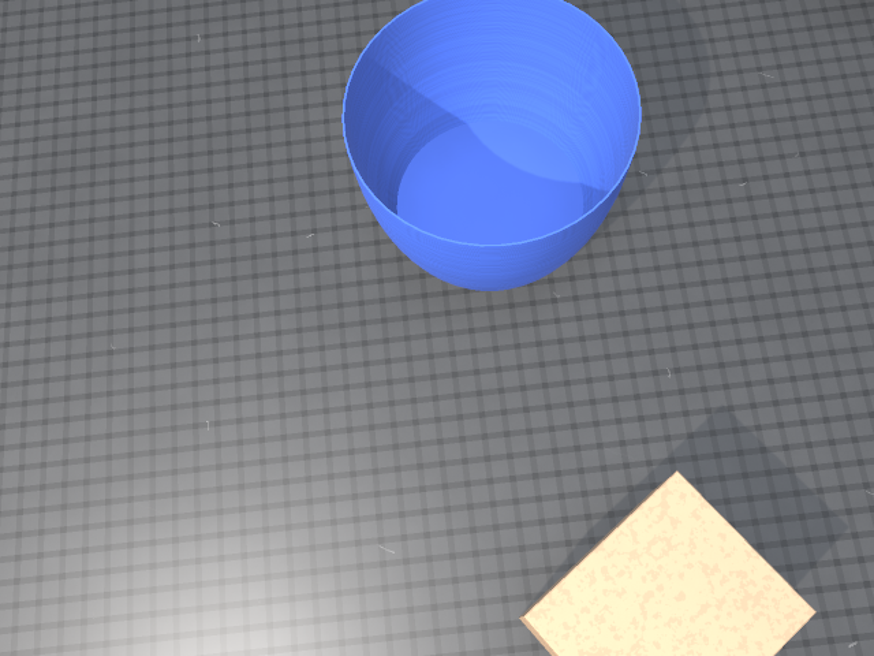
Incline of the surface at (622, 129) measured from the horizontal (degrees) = 85
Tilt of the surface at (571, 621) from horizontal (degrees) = 0
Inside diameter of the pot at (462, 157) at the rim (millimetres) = 181
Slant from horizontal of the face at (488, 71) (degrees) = 78
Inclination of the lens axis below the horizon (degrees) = 71
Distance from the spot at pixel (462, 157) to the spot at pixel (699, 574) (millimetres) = 350
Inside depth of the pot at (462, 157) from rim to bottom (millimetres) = 128
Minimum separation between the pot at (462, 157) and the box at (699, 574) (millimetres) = 150
